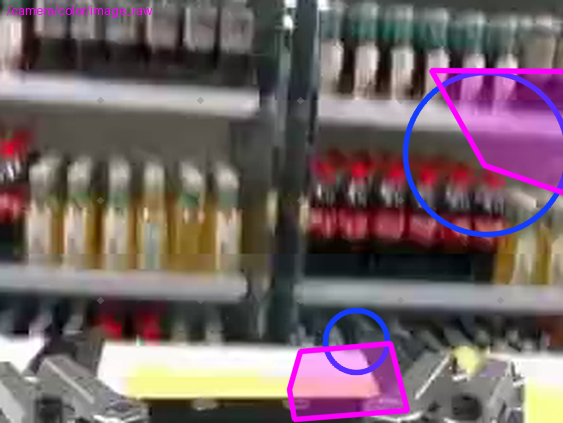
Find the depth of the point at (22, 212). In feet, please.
Around 3.8 ft.

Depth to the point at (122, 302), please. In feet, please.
Around 4.4 ft.

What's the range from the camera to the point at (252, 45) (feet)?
Around 4.1 ft.

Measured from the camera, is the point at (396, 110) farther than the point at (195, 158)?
No.

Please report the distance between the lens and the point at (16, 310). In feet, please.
Around 4.3 ft.

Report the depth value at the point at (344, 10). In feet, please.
Around 4.2 ft.

